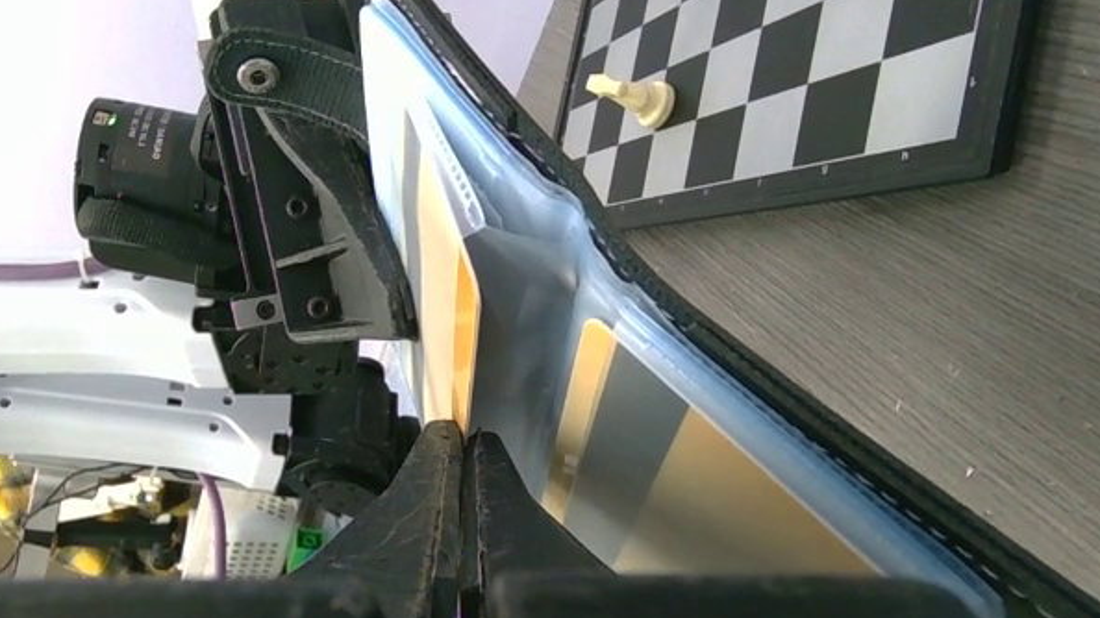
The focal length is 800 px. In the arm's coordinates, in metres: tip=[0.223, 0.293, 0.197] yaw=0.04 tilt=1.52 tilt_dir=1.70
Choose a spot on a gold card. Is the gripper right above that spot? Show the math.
Gold card: at (443, 302)
Spot straight below the gripper: (1064, 579)
Error right in the picture ≈ 0.013 m (measured parallel to the ground, though from here the point appears left of the landing spot)
Error up in the picture ≈ 0.020 m
Picture right, in the arm's axes = (cos(yaw), sin(yaw)) = (cos(0.04), sin(0.04)) = (0.999, 0.040)
Picture up, in the arm's axes = (-sin(yaw), cos(yaw)) = (-0.040, 0.999)
Move = error right × picture right + error up × picture up = 0.013 × (0.999, 0.040) + 0.020 × (-0.040, 0.999) = (0.012, 0.021) m
Goal = tip + move = (0.223, 0.293) + (0.012, 0.021) = (0.235, 0.314) m
Length of the move = √(0.012² + 0.021²) = 0.024 m
Lined up (within 0.02 m)? 0.024 ≥ 0.02, so no
